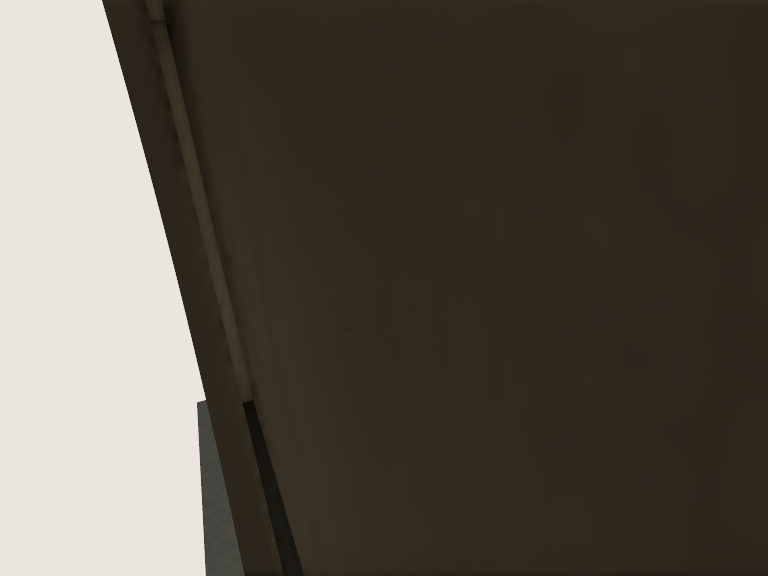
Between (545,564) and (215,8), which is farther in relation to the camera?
(215,8)

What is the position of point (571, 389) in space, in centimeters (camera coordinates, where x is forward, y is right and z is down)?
(11.8, 4.9, 2.6)

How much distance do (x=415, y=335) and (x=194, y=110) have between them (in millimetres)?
1843

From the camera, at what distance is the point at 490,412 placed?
0.524 ft

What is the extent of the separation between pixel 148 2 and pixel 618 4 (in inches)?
115.77

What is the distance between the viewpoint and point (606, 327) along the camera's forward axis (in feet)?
0.34

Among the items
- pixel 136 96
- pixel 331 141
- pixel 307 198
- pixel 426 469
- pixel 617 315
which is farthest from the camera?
pixel 307 198

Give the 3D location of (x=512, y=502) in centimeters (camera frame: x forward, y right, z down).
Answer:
(15.9, 4.5, 7.5)

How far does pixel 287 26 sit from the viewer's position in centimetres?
28.9

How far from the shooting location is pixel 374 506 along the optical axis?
0.37m

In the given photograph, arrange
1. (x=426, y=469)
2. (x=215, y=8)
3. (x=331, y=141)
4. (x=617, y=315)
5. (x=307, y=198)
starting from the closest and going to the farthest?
(x=617, y=315) → (x=426, y=469) → (x=331, y=141) → (x=307, y=198) → (x=215, y=8)

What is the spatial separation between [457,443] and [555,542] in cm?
5.7

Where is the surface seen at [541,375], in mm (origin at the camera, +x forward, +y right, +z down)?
(128, 44, 25)

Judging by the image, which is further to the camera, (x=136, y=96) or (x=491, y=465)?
(x=491, y=465)

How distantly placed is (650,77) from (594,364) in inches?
2.45

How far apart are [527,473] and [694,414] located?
70 mm

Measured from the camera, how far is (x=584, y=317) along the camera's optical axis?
0.355 feet

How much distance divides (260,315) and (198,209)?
7.385 feet

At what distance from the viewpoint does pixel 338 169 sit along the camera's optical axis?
25.7 cm

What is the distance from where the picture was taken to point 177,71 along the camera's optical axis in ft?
8.63

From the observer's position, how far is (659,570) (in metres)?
0.10

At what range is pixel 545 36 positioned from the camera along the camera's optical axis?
3.94 inches
